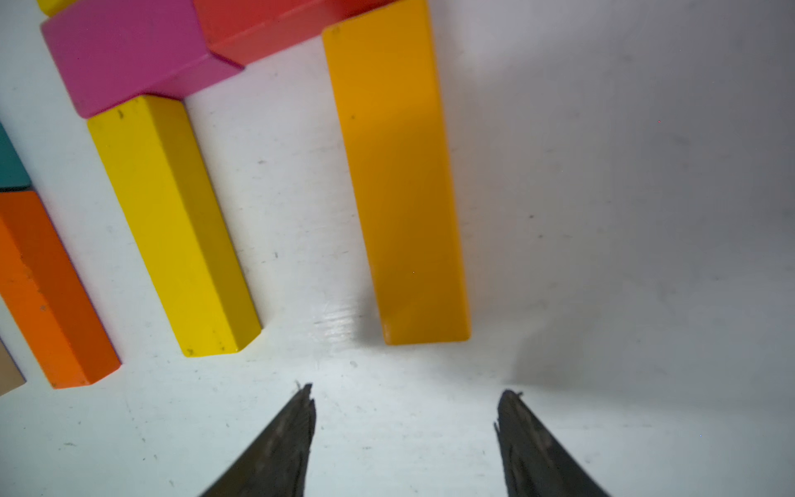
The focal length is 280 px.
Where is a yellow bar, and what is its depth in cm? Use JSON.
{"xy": [379, 47], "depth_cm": 7.7}
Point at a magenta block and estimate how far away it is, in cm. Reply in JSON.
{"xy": [128, 49], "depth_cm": 9.0}
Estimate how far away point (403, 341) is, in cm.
9.8
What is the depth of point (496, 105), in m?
0.087
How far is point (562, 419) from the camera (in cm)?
11.0
